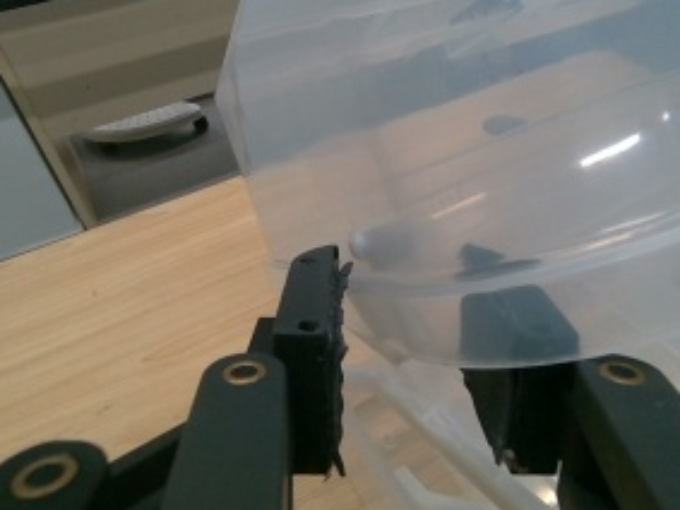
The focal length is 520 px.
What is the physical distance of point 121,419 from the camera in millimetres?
310

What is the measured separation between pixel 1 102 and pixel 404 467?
1282 mm

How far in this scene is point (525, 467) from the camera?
3.18 inches

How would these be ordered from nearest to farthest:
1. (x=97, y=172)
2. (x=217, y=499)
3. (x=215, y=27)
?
(x=217, y=499)
(x=215, y=27)
(x=97, y=172)

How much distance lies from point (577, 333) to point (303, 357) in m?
0.040

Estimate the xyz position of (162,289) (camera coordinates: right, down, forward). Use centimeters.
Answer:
(-13.4, 2.6, 39.4)

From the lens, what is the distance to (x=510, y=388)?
0.079 m

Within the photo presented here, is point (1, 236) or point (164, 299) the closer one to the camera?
point (164, 299)

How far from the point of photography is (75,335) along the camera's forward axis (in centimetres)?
36.7

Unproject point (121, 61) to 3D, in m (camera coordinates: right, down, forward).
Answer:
(-0.530, -0.470, 1.264)

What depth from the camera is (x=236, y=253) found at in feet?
1.371

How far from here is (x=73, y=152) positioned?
1.859 meters

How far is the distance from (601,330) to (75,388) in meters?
0.338

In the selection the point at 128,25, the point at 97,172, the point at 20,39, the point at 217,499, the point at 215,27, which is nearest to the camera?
the point at 217,499

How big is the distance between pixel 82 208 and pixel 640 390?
4.998 ft

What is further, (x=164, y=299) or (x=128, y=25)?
(x=128, y=25)

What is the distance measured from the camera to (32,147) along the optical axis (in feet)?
4.069

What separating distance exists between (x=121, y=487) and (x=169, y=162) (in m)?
1.848

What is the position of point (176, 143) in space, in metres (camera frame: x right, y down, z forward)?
(-0.590, -0.404, 1.886)

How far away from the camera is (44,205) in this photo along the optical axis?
4.345 feet

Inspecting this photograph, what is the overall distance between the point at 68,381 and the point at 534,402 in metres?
0.335

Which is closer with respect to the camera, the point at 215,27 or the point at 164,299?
the point at 164,299

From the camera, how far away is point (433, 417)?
0.883 ft
